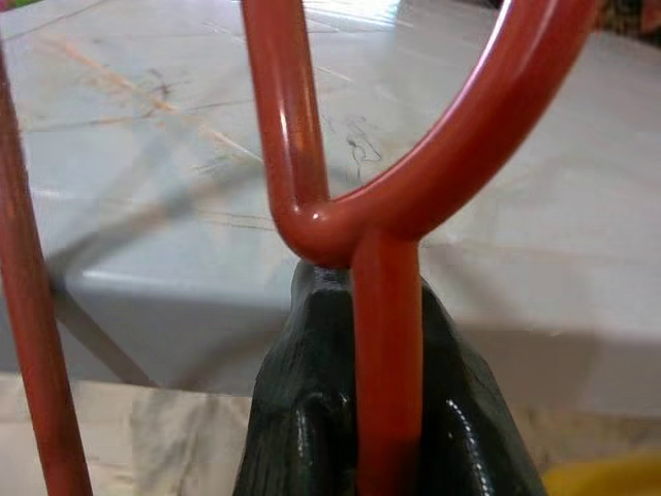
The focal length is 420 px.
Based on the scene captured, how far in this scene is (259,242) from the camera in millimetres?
129

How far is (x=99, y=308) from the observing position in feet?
0.362

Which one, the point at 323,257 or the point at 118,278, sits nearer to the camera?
the point at 323,257

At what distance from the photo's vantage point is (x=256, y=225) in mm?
136

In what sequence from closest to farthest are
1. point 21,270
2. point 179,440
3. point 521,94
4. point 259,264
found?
point 521,94 < point 21,270 < point 259,264 < point 179,440

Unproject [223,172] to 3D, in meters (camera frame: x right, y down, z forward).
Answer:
(-0.043, -0.029, 0.160)

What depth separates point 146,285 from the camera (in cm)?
10.9

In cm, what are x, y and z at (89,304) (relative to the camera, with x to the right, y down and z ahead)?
(-6.5, 1.5, 10.9)

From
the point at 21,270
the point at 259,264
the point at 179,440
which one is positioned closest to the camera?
the point at 21,270

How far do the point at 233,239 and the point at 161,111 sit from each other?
0.348 feet

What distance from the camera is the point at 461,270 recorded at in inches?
5.29

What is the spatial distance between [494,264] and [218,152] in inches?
4.54

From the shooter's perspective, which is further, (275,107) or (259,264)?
(259,264)

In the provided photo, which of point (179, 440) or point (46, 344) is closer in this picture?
point (46, 344)

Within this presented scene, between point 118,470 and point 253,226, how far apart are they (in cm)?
86.0

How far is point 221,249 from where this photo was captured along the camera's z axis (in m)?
0.124

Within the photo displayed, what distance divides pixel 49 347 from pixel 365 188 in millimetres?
87

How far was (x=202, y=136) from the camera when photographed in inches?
7.16

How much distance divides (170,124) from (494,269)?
149 mm

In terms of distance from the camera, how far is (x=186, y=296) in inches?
4.35

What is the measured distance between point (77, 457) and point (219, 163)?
10.7 centimetres

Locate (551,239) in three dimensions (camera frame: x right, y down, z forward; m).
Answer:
(0.083, -0.003, 0.160)

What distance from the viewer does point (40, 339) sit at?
9.6 cm
